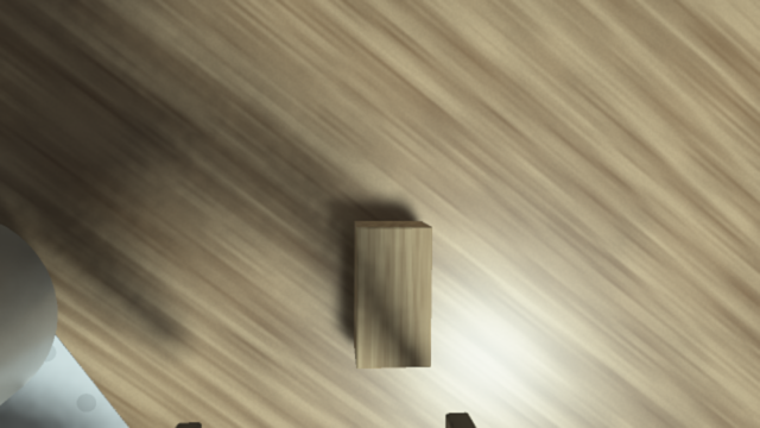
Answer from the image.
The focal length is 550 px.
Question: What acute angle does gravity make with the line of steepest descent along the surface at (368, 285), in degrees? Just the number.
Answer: 90

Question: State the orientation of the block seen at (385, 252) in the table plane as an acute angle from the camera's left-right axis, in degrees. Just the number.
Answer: 90

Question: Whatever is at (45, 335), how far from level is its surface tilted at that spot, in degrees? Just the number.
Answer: 87

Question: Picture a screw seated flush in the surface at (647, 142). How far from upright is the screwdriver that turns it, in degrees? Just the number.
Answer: 0

